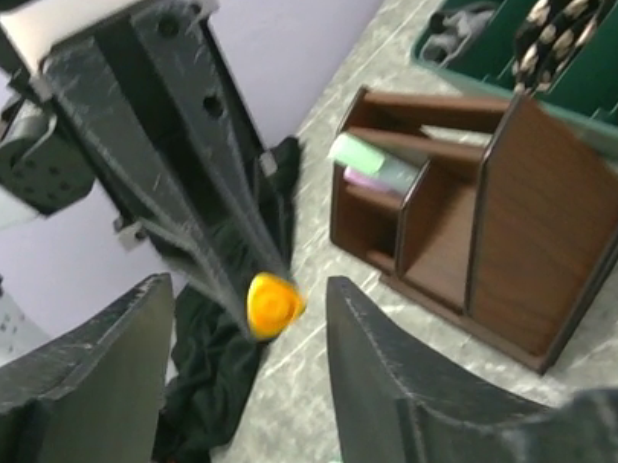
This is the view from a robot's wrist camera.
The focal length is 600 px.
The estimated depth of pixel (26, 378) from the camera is 8.1cm.
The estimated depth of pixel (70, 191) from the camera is 35.0cm.
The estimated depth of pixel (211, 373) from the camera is 74.9cm.
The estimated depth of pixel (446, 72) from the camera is 51.8cm.
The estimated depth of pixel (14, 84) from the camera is 30.6cm.
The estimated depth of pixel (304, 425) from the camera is 59.3cm.
